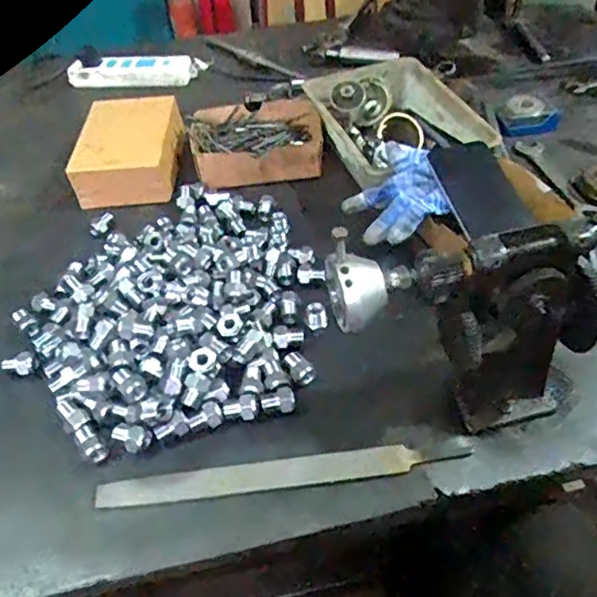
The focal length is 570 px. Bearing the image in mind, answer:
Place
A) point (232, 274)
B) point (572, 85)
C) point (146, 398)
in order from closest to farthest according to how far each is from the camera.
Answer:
1. point (146, 398)
2. point (232, 274)
3. point (572, 85)

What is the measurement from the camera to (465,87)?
0.854m

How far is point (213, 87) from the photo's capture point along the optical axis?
99.2cm

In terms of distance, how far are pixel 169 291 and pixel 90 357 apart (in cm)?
9.4

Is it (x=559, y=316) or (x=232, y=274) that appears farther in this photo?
(x=232, y=274)

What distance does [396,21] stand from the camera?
1.136 metres

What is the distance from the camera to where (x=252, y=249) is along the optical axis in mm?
599

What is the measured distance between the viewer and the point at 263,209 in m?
0.708

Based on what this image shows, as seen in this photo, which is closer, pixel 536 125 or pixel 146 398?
pixel 146 398

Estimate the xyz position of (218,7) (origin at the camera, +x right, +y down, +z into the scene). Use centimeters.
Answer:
(-31.5, -114.7, 225.9)

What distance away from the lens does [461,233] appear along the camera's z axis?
23.91 inches

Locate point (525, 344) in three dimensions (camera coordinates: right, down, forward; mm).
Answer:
(187, 38, 472)

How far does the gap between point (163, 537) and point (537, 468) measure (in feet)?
1.000

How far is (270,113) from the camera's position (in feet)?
2.644

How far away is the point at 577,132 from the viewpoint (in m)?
0.781

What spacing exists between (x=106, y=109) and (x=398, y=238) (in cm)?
43.7

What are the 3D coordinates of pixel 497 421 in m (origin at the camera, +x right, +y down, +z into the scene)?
(0.171, 0.106, 0.492)

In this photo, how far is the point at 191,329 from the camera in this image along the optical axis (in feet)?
1.715

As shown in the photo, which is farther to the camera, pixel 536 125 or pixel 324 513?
pixel 536 125

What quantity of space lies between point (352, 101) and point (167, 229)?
306 mm

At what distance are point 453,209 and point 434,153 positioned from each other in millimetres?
95

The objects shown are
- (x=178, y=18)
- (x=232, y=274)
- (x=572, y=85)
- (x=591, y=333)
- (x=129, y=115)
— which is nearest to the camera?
(x=591, y=333)

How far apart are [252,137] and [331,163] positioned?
0.114m
